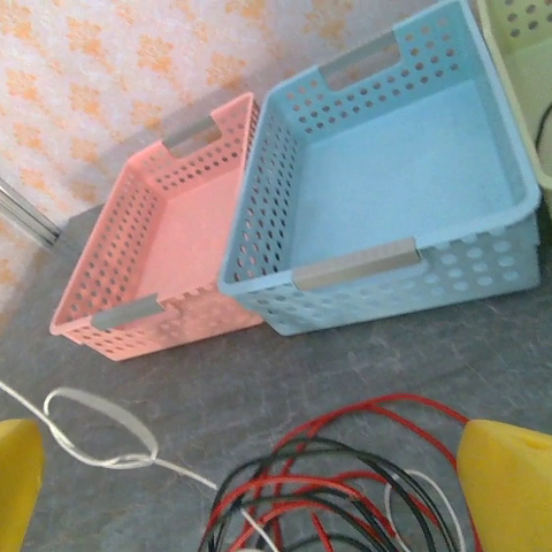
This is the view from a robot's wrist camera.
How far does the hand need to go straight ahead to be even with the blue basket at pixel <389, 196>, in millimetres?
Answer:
approx. 331 millimetres
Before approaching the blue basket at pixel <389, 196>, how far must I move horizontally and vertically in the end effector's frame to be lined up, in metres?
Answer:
0.127 metres right, 0.044 metres down
